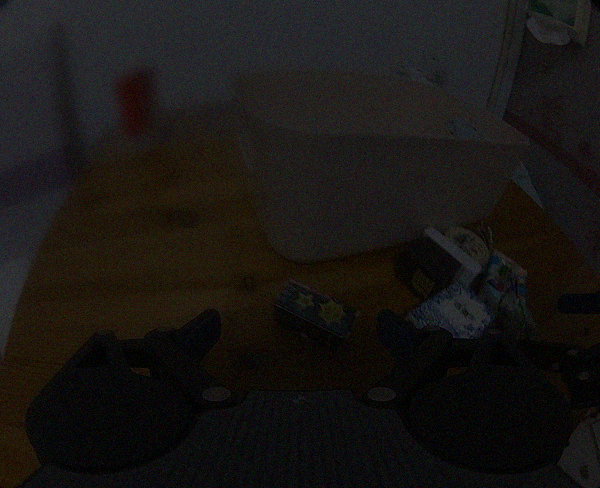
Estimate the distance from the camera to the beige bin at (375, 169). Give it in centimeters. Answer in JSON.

{"value_cm": 16.0}

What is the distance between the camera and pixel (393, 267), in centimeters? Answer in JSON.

{"value_cm": 23.3}

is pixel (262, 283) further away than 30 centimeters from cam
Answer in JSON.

{"value": false}

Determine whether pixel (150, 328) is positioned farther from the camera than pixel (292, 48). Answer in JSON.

{"value": false}

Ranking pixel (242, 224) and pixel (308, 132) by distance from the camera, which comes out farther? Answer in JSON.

{"value": "pixel (242, 224)"}

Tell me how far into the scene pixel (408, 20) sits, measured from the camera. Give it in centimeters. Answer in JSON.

{"value_cm": 47.9}

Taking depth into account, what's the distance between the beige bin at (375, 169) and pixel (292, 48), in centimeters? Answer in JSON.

{"value_cm": 51.6}

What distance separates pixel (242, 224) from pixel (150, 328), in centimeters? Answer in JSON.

{"value_cm": 12.9}

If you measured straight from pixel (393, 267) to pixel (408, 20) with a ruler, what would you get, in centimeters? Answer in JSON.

{"value_cm": 65.0}

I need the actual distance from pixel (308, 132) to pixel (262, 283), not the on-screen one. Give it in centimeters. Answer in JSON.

{"value_cm": 12.2}

